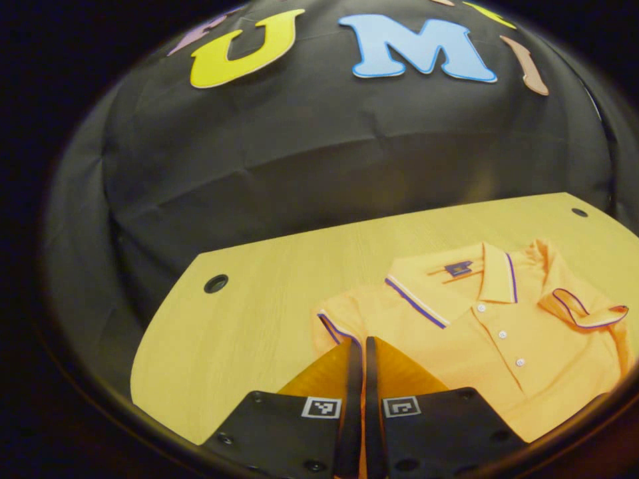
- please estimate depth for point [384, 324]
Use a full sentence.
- The distance between the lens and point [384, 324] is 211 mm.
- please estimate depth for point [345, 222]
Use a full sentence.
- The distance between the lens and point [345, 222] is 513 mm.
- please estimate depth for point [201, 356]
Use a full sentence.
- The distance between the lens and point [201, 356] is 223 mm.
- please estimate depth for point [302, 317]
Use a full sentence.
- The distance between the lens and point [302, 317] is 259 mm.
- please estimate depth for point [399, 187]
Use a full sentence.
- The distance between the lens and point [399, 187] is 450 mm.
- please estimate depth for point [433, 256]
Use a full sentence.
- The distance between the lens and point [433, 256] is 283 mm.
